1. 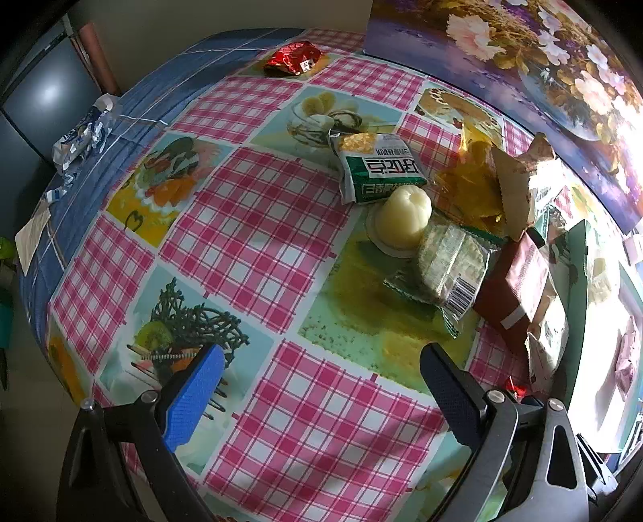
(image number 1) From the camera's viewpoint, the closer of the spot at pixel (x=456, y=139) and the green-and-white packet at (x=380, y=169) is the green-and-white packet at (x=380, y=169).
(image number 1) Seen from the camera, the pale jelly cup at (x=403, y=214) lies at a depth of 14cm.
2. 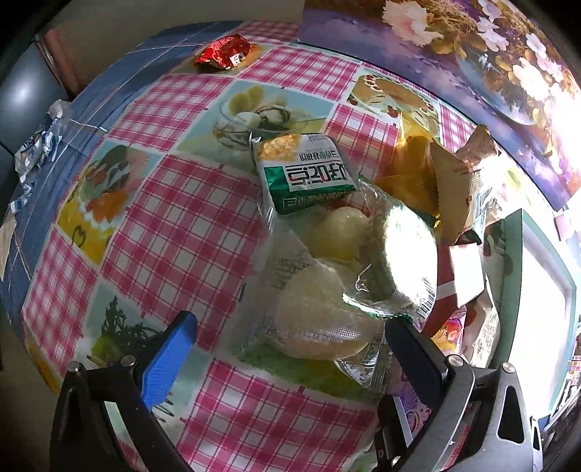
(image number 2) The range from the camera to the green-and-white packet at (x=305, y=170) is 14cm.
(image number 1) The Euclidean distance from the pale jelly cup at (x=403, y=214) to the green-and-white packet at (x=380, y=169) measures 4cm.
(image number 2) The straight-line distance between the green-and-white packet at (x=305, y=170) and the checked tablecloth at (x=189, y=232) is 9cm.
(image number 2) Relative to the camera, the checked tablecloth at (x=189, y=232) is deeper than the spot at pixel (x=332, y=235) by 3cm.
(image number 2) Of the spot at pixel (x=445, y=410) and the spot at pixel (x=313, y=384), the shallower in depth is the spot at pixel (x=445, y=410).
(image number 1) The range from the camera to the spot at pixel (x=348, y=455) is 12cm.
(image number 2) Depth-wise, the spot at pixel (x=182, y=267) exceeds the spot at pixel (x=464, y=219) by 3cm.
